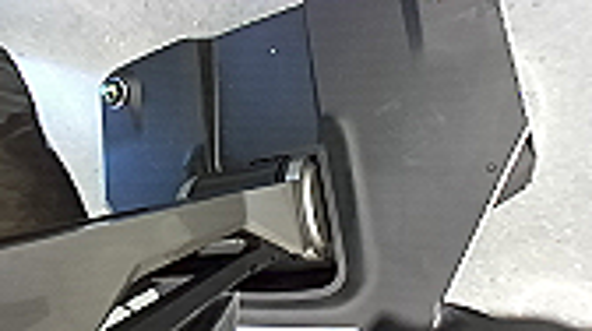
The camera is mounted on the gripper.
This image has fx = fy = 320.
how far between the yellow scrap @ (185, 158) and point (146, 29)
I can't spot any yellow scrap.
